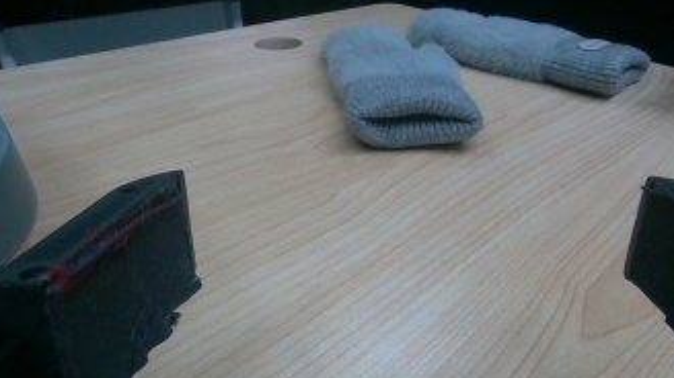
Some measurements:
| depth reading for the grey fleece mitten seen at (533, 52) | 37 centimetres |
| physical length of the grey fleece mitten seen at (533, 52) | 21 centimetres |
